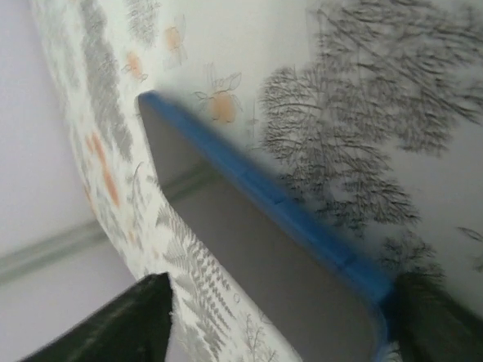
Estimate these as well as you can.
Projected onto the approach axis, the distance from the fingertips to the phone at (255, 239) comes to 1.5 in.
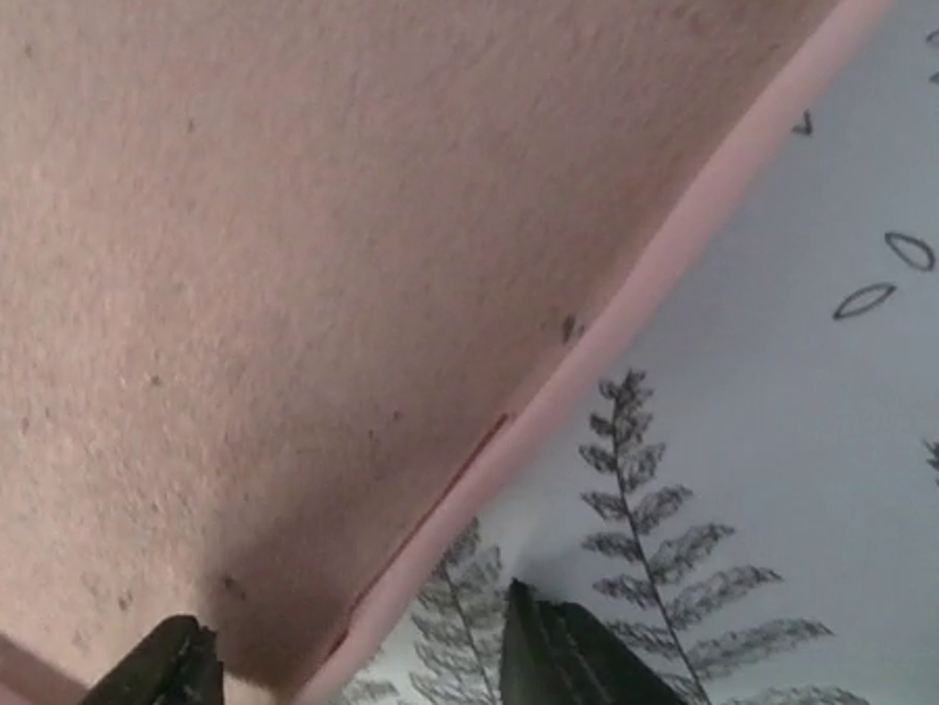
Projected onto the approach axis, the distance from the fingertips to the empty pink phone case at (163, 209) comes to 0.4 in.
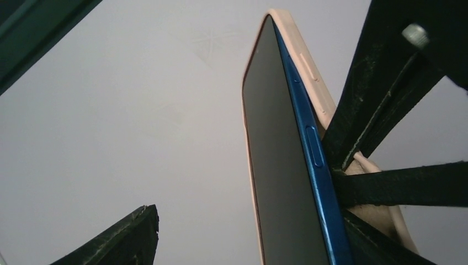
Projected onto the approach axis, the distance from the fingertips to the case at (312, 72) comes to 1.4 in.
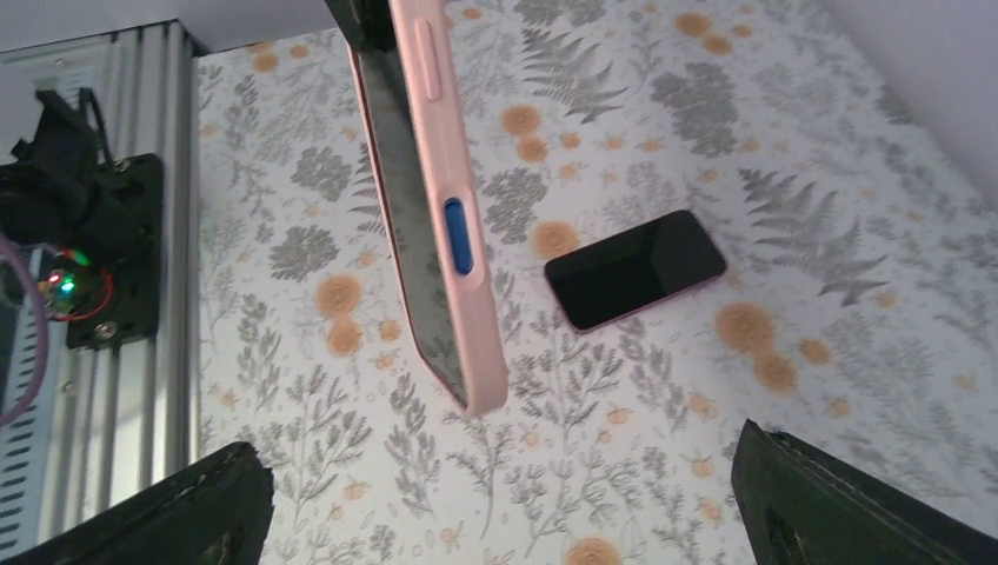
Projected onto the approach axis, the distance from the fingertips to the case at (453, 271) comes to 1.5 in.
